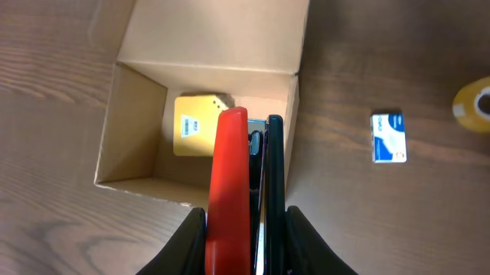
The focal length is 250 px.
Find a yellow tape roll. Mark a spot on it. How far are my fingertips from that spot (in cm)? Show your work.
Where the fingertips would meet: pixel (242, 227), depth ~ 9.5 cm
Yellow tape roll: pixel (472, 99), depth ~ 25.1 cm
Ahead = object depth - fingertip depth = 25.1 - 9.5 = 15.6 cm
Right of the fingertips ~ 23.4 cm
Down from the fingertips ~ -7.2 cm
Distance = sqrt(ahead**2 + right**2 + down**2) = sqrt(15.6**2 + 23.4**2 + (-7.2)**2) = 29.0 cm
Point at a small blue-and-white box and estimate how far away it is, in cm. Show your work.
Position in the image: (387, 122)
Edges: (387, 114), (390, 162)
Size in the image = sqrt((390 - 387)**2 + (162 - 114)**2) = 48 px
Actual size ~ 5.3 cm
Depth = focal length * actual size / size in the image = 250 * 5.3 / 48 = 27.6 cm
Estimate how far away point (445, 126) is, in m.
0.272
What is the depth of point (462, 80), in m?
0.272
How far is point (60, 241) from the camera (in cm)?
38.4
